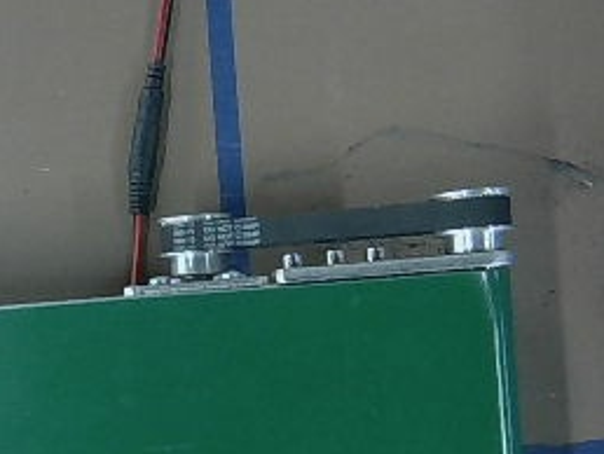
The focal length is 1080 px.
<question>The spot at pixel x=485, y=104 or the spot at pixel x=359, y=335, which one's closer?</question>
<answer>Looks like the spot at pixel x=359, y=335.</answer>
<question>what is distance of the spot at pixel x=71, y=270 to the camera
(Unit: cm)</question>
<answer>About 42.7 cm from the camera.</answer>
<question>how far away is the spot at pixel x=347, y=244 from the camera in this shot
(Unit: cm)</question>
<answer>It's about 38.8 cm away.</answer>
<question>Distance of the spot at pixel x=347, y=244 relative to the spot at pixel x=417, y=52 in cm?</question>
<answer>About 9.8 cm.</answer>
<question>depth from camera for the spot at pixel x=193, y=188
(Unit: cm)</question>
<answer>Looks like 43.3 cm.</answer>
<question>Estimate the real-world distance between the spot at pixel x=246, y=92 and the spot at pixel x=359, y=335. (Unit: cm)</question>
<answer>Around 11.9 cm, point to point.</answer>
<question>How far from the camera would you say the spot at pixel x=246, y=92 is in cm?</question>
<answer>Looks like 43.7 cm.</answer>
<question>Find out if the spot at pixel x=417, y=52 is farther than 19 cm from the camera
(Y/N)</question>
<answer>Y</answer>
